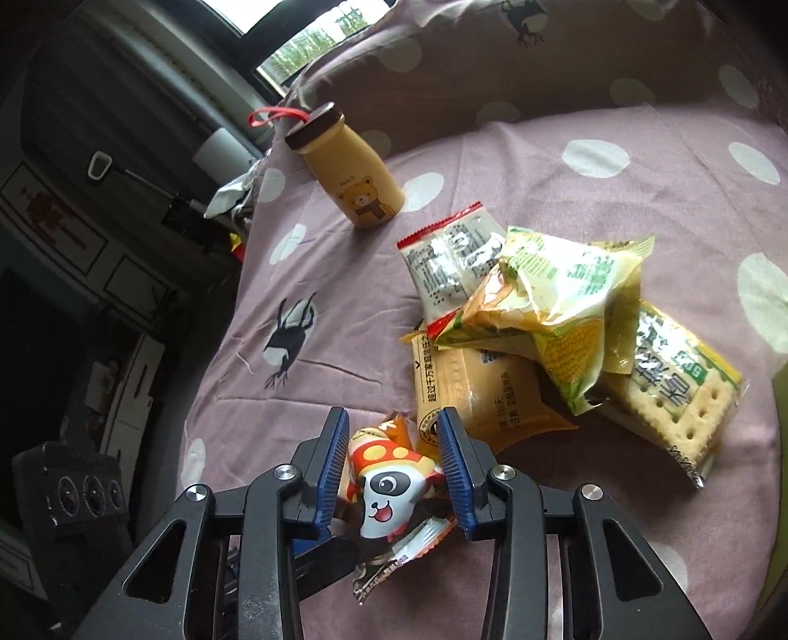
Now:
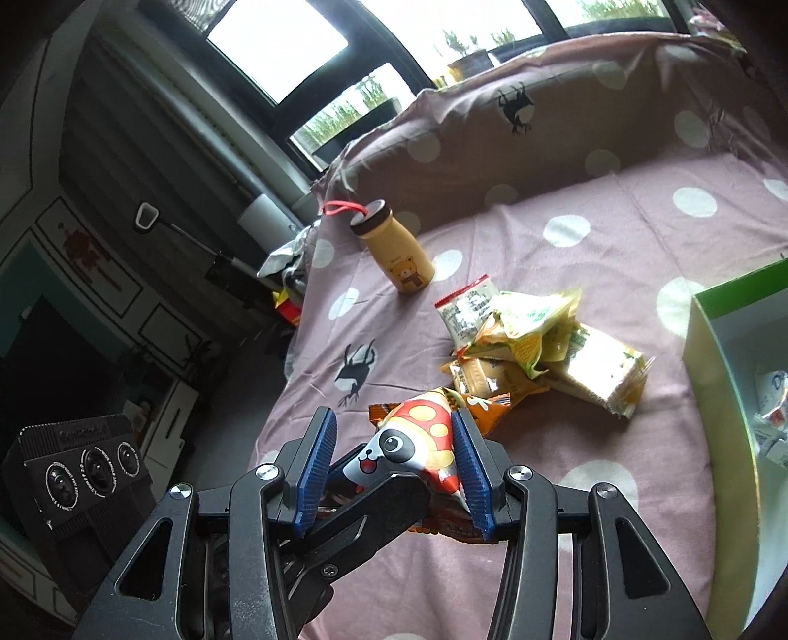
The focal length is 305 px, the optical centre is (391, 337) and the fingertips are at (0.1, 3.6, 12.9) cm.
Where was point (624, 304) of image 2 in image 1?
[694, 274]
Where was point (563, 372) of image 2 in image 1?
[623, 393]
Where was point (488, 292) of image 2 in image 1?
[483, 228]
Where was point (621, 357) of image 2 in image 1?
[715, 376]
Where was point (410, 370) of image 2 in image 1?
[357, 343]
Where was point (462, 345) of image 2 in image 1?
[437, 316]
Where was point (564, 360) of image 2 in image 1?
[630, 372]
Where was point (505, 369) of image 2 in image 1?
[505, 370]
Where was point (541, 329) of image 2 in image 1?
[602, 311]
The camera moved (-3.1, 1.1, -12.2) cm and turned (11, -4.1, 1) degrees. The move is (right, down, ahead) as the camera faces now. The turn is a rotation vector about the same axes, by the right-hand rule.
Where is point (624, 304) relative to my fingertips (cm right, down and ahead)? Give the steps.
Same point in image 1: (694, 274)
Lens distortion: too large to triangulate
Depth by eye: about 22.3 cm
Right of the camera: about 21.8 cm
Down from the camera: about -3.1 cm
Offset = (right, down, depth) - fingertips = (21.8, -3.1, 22.3) - (0.1, 3.6, 12.9) = (21.7, -6.7, 9.4) cm
Between the fingers? no
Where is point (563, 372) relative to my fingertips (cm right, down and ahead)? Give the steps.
Same point in image 1: (623, 393)
Lens distortion: too large to triangulate
Depth by eye: about 20.4 cm
Right of the camera: about 13.1 cm
Down from the camera: about 2.7 cm
Offset = (right, down, depth) - fingertips = (13.1, 2.7, 20.4) - (0.1, 3.6, 12.9) = (13.0, -0.9, 7.5) cm
Between the fingers? no
